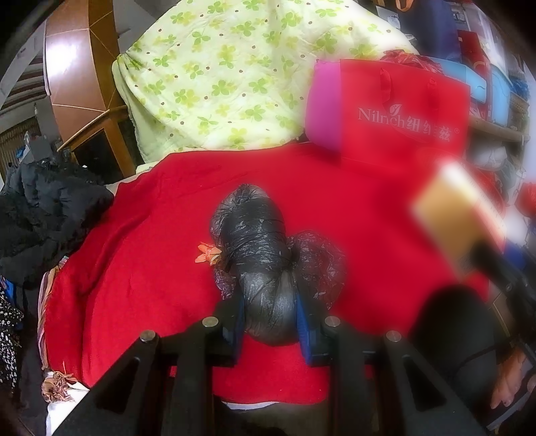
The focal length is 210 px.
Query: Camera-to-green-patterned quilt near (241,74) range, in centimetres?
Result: 84.7 cm
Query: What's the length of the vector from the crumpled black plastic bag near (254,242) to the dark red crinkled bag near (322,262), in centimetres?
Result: 6.2 cm
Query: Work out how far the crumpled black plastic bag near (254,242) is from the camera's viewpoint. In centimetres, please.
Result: 12.5 cm
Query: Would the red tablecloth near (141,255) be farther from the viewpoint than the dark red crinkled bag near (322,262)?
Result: Yes
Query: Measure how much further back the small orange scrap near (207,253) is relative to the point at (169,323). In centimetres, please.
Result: 9.7 cm
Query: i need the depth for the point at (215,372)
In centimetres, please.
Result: 25.1 cm
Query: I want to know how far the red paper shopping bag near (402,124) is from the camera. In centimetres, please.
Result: 38.2 cm
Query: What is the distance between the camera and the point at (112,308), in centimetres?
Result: 33.7 cm
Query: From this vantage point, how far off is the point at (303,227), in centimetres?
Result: 41.6 cm
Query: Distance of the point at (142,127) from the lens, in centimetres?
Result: 89.0 cm
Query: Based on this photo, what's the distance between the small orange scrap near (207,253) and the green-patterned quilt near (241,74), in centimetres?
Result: 97.2 cm
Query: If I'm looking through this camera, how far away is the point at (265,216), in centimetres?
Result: 13.6 cm
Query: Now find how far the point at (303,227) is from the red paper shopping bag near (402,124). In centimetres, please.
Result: 37.1 cm
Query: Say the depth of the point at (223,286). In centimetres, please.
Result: 12.5 cm
